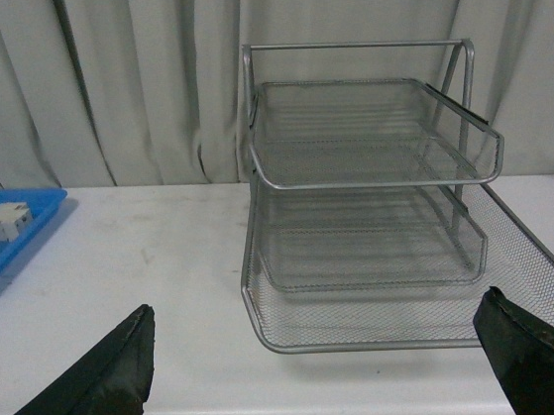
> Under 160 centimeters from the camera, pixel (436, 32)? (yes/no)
Yes
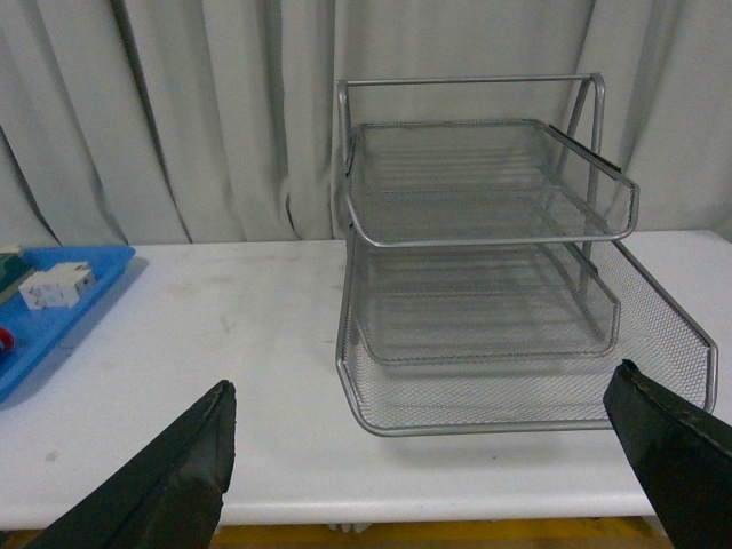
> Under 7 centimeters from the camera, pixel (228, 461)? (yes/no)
No
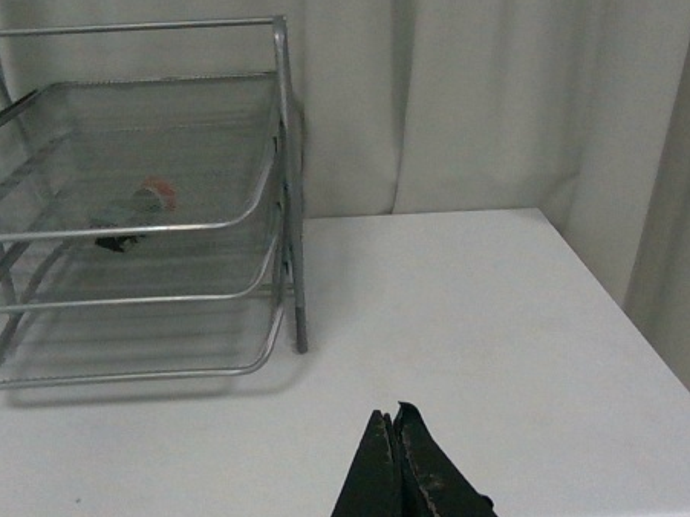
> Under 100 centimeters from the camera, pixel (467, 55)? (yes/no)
Yes
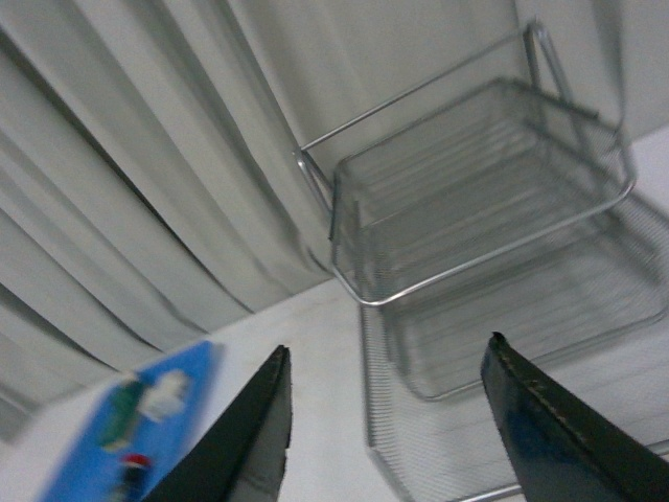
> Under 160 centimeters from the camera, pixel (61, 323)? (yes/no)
Yes
